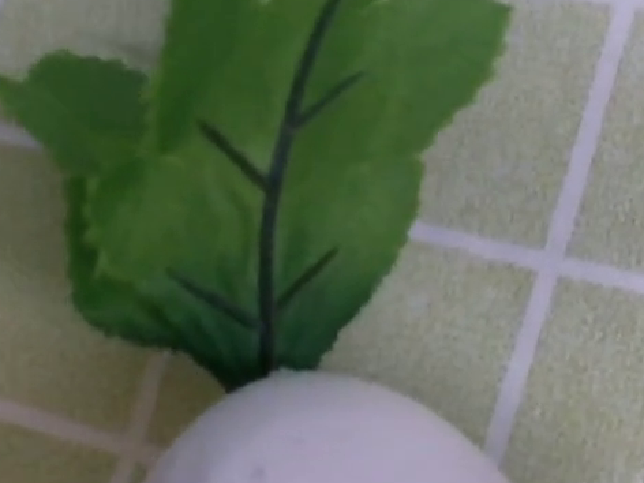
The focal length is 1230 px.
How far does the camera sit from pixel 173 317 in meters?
0.153

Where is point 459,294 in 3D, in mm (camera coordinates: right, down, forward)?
(17, 7, 154)

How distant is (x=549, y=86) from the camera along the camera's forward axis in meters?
0.160

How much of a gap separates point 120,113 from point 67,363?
0.035 metres

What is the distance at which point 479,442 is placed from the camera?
0.148 m

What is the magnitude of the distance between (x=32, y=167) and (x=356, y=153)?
0.048 meters

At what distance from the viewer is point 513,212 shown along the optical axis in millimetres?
156

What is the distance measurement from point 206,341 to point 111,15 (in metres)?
0.054

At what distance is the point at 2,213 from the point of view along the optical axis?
174 millimetres

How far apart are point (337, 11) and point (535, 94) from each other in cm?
2.8

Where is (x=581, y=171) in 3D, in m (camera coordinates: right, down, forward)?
(0.033, -0.009, 0.155)

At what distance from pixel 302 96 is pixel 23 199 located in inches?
1.70

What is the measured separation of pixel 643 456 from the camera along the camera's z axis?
143mm

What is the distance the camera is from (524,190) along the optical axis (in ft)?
0.512

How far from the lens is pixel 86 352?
16.4 cm

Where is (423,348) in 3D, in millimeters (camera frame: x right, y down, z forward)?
(13, 13, 153)

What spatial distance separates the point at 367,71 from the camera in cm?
16.0
